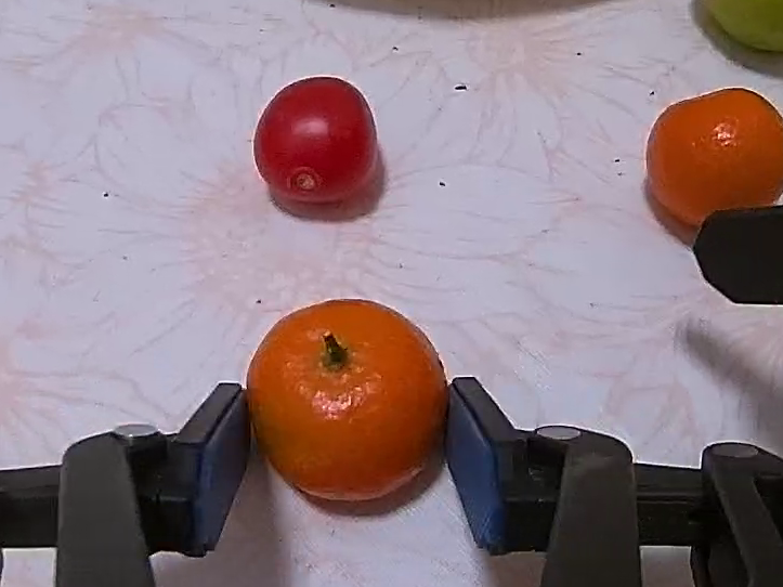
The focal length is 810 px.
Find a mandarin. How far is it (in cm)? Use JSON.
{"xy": [349, 400], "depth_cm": 13.6}
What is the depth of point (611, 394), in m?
0.17
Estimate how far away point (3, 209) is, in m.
0.21
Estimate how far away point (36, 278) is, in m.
0.20
